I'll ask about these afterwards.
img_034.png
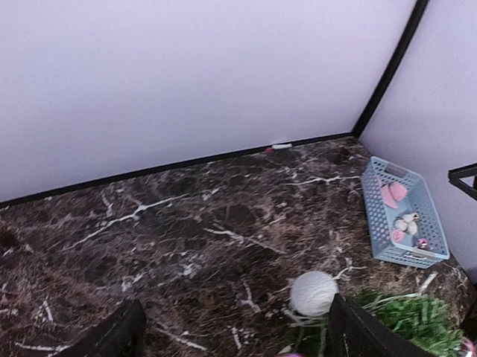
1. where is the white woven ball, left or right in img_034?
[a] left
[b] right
b
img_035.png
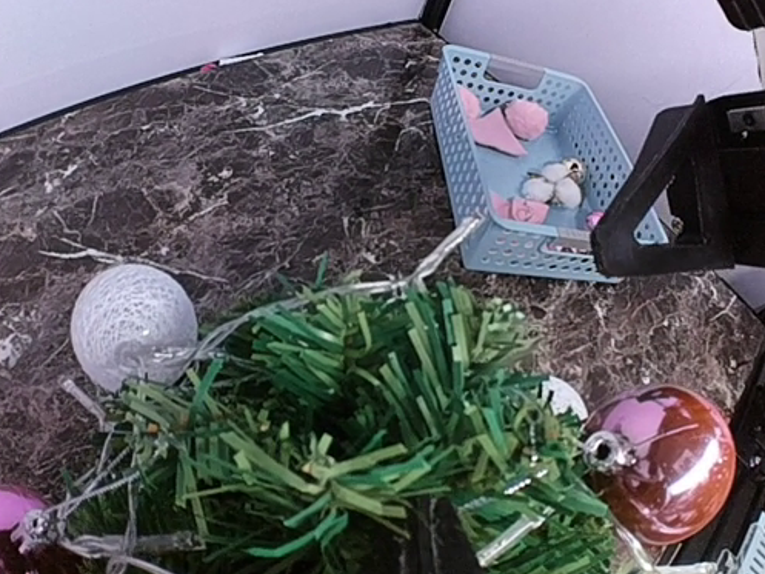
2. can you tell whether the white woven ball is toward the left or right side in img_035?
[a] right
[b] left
b
